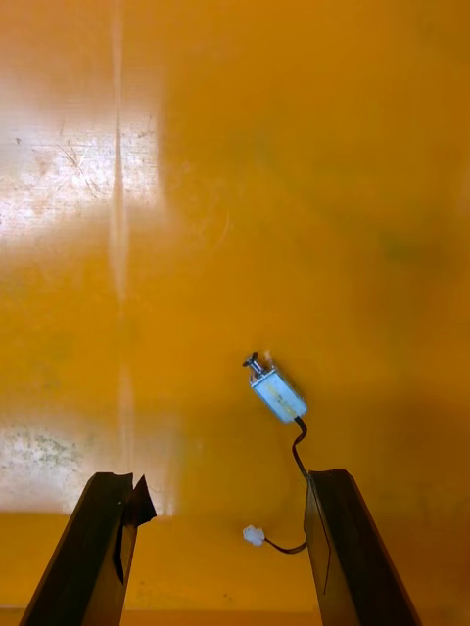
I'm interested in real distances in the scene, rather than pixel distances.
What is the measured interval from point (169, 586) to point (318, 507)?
0.415 feet

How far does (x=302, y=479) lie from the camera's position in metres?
0.158

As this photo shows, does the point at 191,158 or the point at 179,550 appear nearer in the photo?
the point at 191,158

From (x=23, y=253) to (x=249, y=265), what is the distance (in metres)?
0.079

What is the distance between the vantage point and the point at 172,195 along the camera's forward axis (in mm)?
130

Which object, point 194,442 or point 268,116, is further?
point 194,442

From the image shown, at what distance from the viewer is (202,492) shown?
0.159 m

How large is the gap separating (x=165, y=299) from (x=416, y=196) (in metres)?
0.094

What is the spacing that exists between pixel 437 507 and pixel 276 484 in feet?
0.228

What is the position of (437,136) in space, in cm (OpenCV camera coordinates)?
(7.0, -5.5, 12.6)

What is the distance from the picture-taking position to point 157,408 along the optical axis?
15.0 centimetres

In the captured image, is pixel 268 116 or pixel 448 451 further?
pixel 448 451

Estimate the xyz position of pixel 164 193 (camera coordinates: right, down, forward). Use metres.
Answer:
(-0.021, -0.037, 0.130)

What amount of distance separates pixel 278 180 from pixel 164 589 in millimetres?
181

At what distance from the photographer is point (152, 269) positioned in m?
0.136

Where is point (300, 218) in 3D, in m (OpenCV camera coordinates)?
(0.026, -0.029, 0.132)

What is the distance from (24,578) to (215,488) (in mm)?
98

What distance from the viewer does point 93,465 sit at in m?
0.156

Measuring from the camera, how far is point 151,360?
0.474ft

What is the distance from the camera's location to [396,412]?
0.492ft

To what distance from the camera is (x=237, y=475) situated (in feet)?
0.515
